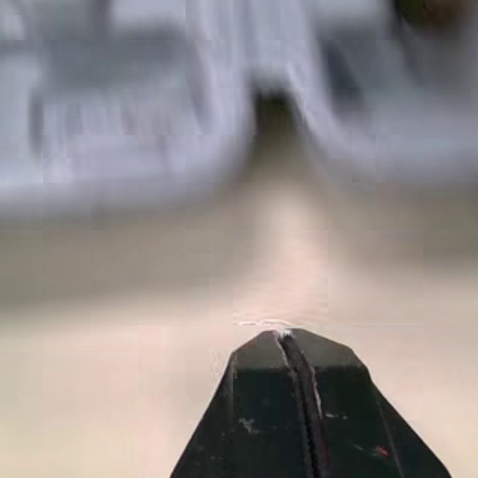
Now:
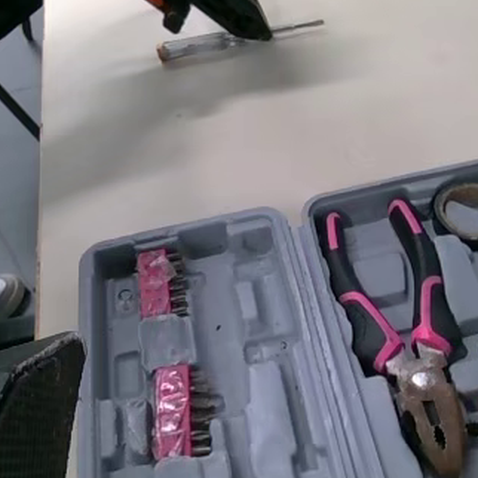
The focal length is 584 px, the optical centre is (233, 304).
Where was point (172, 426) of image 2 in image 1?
out of view
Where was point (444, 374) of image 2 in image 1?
out of view
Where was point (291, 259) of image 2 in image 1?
out of view
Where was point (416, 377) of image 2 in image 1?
out of view
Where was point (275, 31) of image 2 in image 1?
out of view
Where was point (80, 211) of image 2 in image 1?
out of view
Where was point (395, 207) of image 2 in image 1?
out of view
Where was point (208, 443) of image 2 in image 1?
out of view
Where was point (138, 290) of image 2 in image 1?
out of view
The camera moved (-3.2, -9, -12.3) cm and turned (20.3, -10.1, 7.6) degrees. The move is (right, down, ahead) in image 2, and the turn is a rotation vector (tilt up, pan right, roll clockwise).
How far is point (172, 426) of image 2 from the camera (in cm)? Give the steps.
In image 1: out of view, so can't triangulate
Depth ≈ 26.8 cm
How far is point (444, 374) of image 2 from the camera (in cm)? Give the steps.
In image 1: out of view, so can't triangulate
Depth ≈ 26.3 cm
